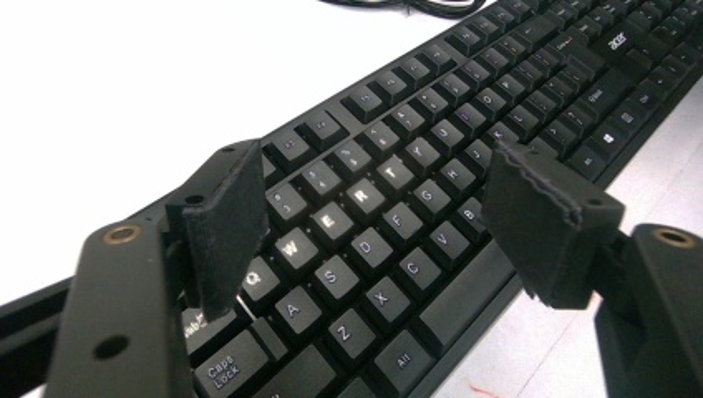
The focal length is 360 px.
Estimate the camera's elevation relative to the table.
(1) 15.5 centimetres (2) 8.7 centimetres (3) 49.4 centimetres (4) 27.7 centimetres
1
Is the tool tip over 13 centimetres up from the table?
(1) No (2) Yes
1
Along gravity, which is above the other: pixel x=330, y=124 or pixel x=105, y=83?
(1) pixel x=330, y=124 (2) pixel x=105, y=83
1
